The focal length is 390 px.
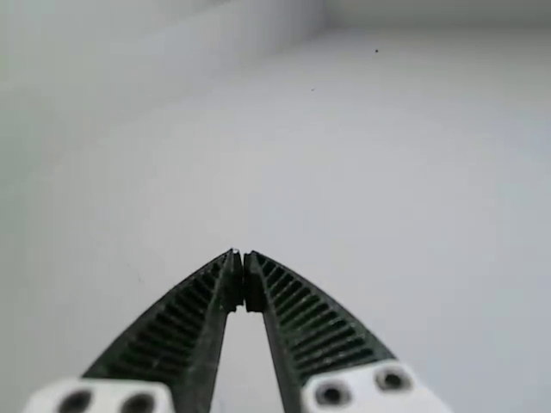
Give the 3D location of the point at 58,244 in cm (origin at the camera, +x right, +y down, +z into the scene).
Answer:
(-26.2, 5.5, 48.4)

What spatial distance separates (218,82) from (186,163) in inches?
12.18

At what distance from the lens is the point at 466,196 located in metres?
0.355

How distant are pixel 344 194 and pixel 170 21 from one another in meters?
0.539

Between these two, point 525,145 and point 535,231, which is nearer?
point 535,231

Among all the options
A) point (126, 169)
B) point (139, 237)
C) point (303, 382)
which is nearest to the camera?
point (303, 382)

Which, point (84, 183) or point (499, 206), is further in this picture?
point (84, 183)

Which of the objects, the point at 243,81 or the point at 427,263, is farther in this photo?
the point at 243,81

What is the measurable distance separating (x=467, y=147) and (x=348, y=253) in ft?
0.605

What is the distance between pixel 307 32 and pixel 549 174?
2.250 ft

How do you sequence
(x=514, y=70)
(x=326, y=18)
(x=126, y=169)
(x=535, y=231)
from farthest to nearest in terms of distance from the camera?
(x=326, y=18)
(x=126, y=169)
(x=514, y=70)
(x=535, y=231)

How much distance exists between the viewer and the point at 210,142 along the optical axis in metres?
0.593

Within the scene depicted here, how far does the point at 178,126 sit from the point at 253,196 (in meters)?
0.290

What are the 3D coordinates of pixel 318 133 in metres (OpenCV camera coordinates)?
(0.064, -0.089, 0.520)

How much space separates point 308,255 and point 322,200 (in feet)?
0.255

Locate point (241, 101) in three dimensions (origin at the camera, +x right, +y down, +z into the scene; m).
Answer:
(-0.051, -0.175, 0.687)

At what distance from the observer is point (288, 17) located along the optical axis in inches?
34.12

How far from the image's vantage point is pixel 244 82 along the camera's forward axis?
75.7 centimetres

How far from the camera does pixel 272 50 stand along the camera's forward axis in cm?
86.9

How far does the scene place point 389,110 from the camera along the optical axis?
0.516 m

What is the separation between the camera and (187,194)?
492 millimetres

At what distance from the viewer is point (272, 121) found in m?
0.587

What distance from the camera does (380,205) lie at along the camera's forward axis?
378 mm
